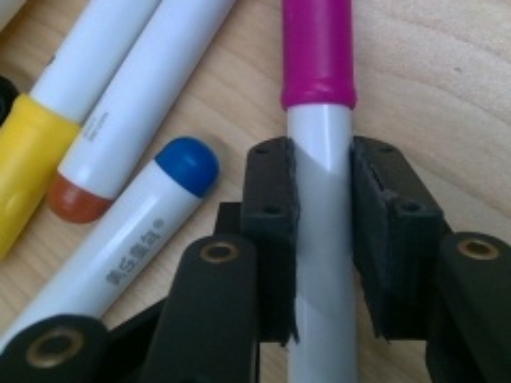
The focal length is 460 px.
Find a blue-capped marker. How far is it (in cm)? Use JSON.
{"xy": [184, 167], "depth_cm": 10.2}
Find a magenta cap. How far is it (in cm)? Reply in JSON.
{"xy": [316, 15], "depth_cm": 8.7}
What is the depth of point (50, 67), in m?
0.11
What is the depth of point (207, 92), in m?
0.12
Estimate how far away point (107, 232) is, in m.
0.10
